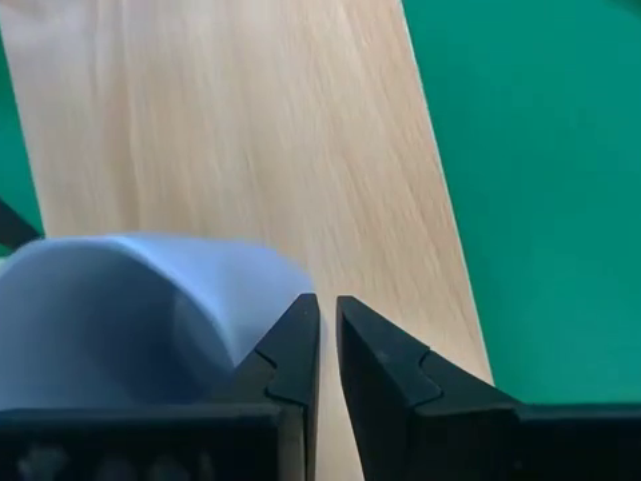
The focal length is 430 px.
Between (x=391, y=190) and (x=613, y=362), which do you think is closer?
(x=391, y=190)

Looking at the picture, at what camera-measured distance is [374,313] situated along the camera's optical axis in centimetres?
9.4

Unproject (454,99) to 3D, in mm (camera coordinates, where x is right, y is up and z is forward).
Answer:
(92, 97, 304)

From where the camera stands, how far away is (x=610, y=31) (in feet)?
0.920

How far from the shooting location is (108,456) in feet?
0.112

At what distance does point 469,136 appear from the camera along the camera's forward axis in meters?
0.303

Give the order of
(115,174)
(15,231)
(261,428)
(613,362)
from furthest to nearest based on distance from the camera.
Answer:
1. (613,362)
2. (115,174)
3. (15,231)
4. (261,428)

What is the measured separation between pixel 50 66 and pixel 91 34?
0.028 metres

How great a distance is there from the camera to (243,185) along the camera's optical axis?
0.192 meters

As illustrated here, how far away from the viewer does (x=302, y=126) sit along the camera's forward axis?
0.185 metres

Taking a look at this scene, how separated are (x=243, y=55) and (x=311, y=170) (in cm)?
6.0

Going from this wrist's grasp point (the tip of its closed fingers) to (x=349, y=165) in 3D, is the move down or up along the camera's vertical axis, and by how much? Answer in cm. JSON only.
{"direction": "up", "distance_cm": 5.0}

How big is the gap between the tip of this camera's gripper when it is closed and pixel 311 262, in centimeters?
7.8

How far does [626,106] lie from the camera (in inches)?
11.02

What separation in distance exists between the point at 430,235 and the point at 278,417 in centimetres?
14.8

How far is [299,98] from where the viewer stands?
0.184 m

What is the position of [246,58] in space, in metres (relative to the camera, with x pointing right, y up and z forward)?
(-0.033, 0.080, 0.189)

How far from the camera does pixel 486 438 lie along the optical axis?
4.6 cm

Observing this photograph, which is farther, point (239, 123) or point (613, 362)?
point (613, 362)

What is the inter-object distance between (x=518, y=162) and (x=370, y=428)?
0.855ft

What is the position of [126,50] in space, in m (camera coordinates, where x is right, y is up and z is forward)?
(-0.093, 0.092, 0.202)

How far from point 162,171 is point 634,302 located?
295 millimetres

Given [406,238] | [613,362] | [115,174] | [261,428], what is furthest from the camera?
[613,362]

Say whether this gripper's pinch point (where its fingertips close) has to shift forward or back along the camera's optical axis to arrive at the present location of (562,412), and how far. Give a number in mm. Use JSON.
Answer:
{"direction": "back", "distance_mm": 72}

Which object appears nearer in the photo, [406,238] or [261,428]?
[261,428]

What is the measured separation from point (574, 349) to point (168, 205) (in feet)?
0.890

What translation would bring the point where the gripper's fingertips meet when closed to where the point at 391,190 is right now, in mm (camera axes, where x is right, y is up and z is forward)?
(24, 39, 68)
